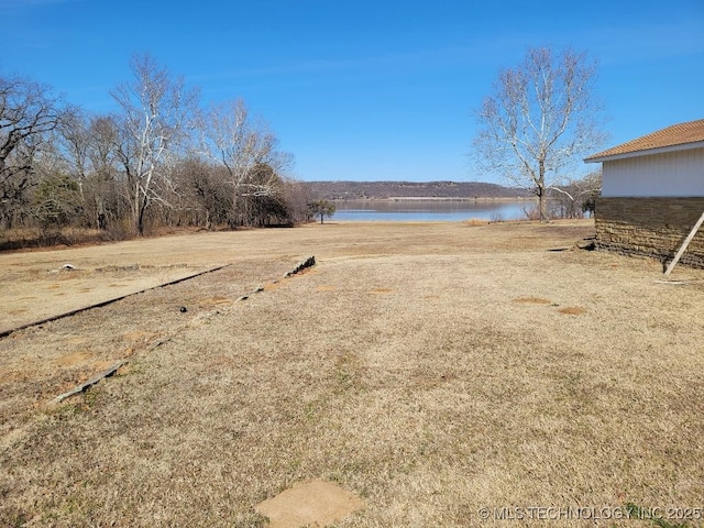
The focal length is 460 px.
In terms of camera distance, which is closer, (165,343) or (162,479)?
(162,479)

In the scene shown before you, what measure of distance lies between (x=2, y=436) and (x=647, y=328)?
5.82 meters

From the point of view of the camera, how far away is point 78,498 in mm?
2301

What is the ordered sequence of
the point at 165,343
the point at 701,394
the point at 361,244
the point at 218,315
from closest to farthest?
1. the point at 701,394
2. the point at 165,343
3. the point at 218,315
4. the point at 361,244

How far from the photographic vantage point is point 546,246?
14.7m

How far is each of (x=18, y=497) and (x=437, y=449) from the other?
7.28ft

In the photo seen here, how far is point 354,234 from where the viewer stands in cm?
2442

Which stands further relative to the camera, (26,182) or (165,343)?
(26,182)

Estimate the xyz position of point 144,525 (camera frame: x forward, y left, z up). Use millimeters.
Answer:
(2107, 950, -1197)

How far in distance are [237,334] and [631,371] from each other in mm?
3815

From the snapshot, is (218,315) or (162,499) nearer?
(162,499)

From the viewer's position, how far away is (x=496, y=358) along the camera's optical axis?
4.16 m

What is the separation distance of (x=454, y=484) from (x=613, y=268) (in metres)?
8.37

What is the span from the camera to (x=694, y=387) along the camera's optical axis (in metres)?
3.41

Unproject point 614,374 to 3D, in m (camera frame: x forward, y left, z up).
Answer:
(3.71, -2.11, -0.89)

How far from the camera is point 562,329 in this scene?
502cm

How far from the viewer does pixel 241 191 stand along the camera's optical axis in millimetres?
33781

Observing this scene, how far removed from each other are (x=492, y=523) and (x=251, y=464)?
1305 millimetres

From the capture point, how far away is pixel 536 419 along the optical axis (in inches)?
118

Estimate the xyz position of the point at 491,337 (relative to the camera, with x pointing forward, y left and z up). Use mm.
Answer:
(4801, -1452, -763)

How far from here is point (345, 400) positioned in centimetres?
338

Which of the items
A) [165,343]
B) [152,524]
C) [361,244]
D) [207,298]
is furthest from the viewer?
[361,244]

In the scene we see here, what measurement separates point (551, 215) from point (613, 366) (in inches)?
1411
